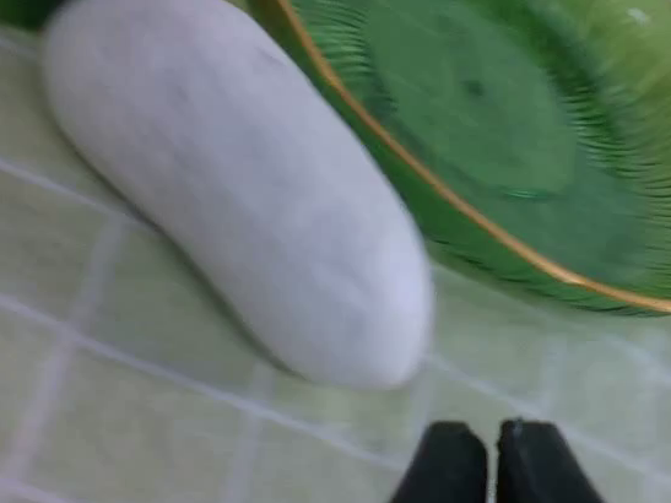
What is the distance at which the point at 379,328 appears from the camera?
0.863ft

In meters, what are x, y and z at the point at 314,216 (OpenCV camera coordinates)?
(-0.005, -0.008, 0.255)

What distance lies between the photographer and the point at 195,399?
0.866 feet

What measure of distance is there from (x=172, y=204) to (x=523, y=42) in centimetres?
24.0

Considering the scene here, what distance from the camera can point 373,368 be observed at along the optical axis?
26.9 centimetres

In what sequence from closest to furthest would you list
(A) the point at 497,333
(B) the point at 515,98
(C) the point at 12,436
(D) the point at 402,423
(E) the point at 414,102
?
(C) the point at 12,436 → (D) the point at 402,423 → (A) the point at 497,333 → (E) the point at 414,102 → (B) the point at 515,98

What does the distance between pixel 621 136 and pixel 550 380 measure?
0.503 ft

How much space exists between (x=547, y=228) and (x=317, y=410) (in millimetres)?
143

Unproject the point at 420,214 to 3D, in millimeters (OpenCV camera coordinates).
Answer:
(25, -11, 323)

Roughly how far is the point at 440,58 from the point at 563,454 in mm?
329

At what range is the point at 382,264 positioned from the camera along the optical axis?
26.1 centimetres

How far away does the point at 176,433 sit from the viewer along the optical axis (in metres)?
0.26

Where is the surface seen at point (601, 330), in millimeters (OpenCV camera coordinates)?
(92, 28, 376)

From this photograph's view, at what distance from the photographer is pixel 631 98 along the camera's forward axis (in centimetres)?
46.8

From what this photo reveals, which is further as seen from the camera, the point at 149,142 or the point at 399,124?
the point at 399,124

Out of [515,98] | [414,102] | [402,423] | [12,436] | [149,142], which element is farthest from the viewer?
[515,98]

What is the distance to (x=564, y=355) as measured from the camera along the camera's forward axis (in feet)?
1.17

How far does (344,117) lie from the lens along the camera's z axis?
30.9cm

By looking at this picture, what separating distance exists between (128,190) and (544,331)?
5.80 inches

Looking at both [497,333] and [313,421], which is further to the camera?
[497,333]

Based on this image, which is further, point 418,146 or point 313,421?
point 418,146

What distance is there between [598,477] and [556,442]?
241 mm

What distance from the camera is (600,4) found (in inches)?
18.73
